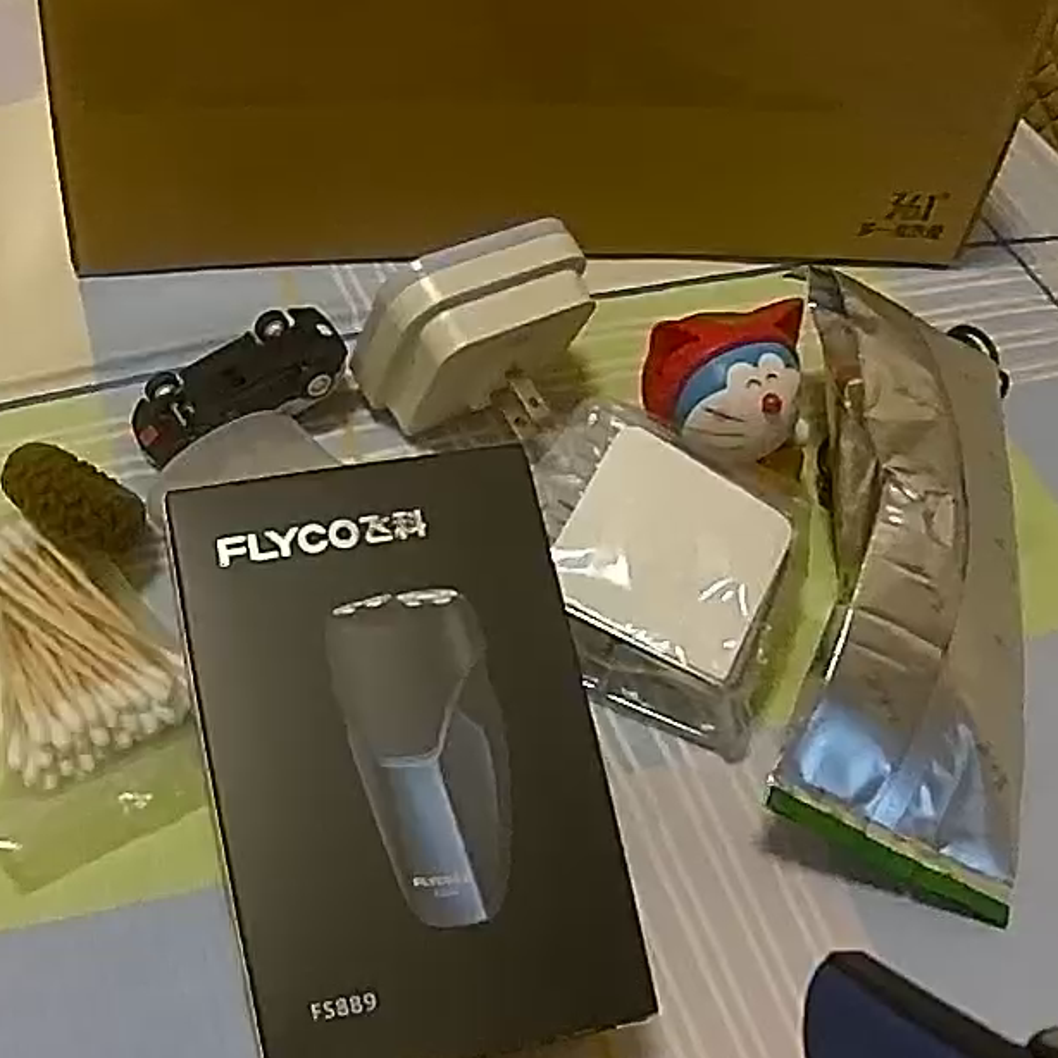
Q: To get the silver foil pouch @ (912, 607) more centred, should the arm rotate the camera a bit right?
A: yes
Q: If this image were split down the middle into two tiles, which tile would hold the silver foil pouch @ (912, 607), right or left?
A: right
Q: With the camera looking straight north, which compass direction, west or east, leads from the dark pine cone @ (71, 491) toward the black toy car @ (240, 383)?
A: east
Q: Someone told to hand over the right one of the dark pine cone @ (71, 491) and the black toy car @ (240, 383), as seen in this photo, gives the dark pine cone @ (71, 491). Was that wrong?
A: yes
